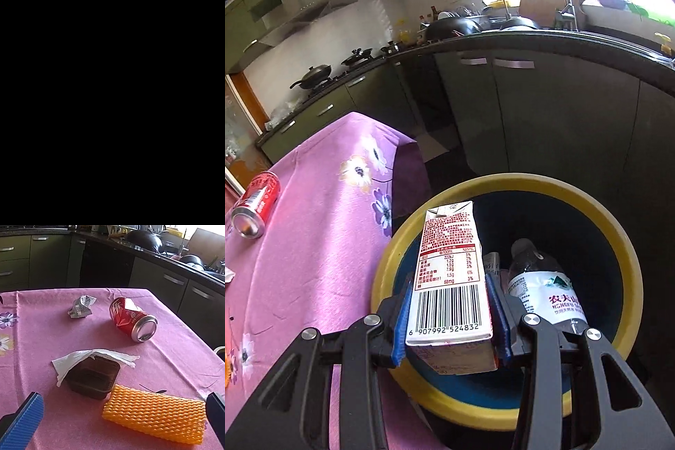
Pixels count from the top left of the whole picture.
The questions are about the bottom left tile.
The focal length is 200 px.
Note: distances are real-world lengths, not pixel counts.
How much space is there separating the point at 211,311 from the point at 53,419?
33.35 inches

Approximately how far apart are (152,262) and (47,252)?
3.497ft

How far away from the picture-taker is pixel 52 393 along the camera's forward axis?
26.4 centimetres

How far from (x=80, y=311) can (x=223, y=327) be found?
27.33 inches

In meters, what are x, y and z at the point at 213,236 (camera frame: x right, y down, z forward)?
(0.740, -0.758, 1.187)

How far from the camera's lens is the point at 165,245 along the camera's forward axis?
54.85 inches

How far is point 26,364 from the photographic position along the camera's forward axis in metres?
0.299

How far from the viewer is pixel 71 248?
5.567 ft

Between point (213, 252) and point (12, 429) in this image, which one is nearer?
point (12, 429)

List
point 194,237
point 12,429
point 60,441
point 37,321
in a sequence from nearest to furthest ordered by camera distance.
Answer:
point 12,429 → point 60,441 → point 37,321 → point 194,237

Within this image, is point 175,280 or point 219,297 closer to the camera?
point 219,297

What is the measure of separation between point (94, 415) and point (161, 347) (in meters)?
0.222

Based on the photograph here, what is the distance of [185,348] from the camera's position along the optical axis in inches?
16.66

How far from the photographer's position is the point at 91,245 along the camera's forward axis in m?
1.452

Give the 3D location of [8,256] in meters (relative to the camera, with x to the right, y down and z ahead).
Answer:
(-0.894, -0.686, 1.417)

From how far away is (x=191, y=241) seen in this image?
4.347 feet

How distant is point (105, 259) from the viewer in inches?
53.48

